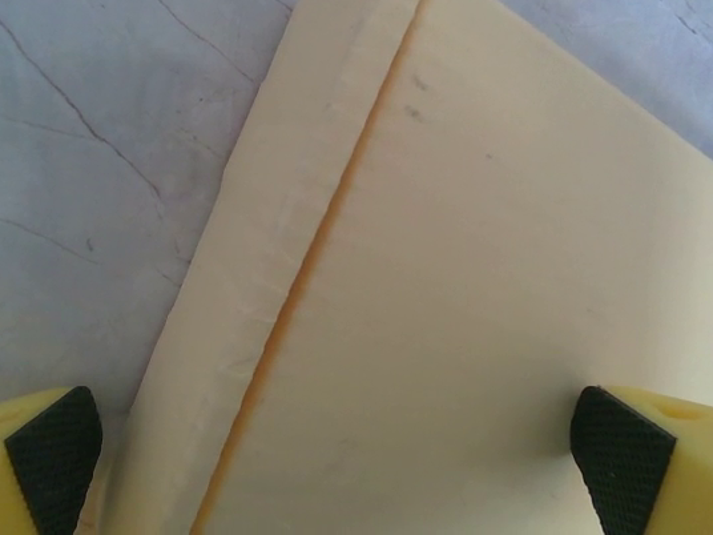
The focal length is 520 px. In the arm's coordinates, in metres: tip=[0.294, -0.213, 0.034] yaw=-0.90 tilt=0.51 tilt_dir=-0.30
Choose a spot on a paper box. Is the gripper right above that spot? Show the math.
Paper box: at (484, 269)
Where the gripper would land: (334, 415)
Gap right in the image ≈ 0.018 m
Gap up in the image ≈ 0.029 m
Image right, in the arm's axes = (cos(yaw), sin(yaw)) = (cos(-0.90), sin(-0.90)) = (0.622, -0.783)
Image up, in the arm's axes = (-sin(yaw), cos(yaw)) = (0.783, 0.622)
Move = gap right · image right + gap up · image up = 0.018 · (0.622, -0.783) + 0.029 · (0.783, 0.622) = (0.034, 0.004) m
Goal = tip + move = (0.294, -0.213) + (0.034, 0.004) = (0.328, -0.209) m
Distance to move = √(0.034² + 0.004²) = 0.034 m
Lined up (within 0.02 m)? 0.034 ≥ 0.02, so no
